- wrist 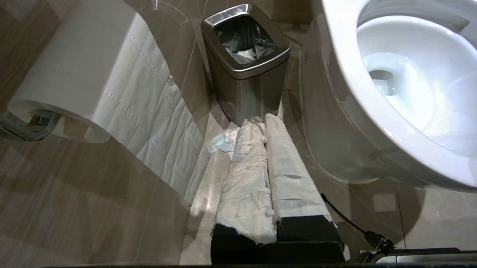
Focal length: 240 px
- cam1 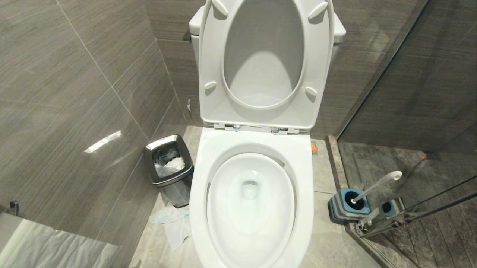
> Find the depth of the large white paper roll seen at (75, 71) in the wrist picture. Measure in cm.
15.5 centimeters
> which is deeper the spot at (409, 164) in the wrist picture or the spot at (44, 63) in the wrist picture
the spot at (409, 164) in the wrist picture
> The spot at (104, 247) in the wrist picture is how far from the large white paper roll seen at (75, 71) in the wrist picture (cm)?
26.7 centimeters
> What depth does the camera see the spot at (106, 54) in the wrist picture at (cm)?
17.1 centimeters
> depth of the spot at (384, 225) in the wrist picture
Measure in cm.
65.7 centimeters
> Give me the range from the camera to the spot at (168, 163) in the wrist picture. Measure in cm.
28.6 centimeters
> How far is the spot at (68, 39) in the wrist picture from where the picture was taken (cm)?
16.2 centimeters
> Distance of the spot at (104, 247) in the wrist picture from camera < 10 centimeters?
nope
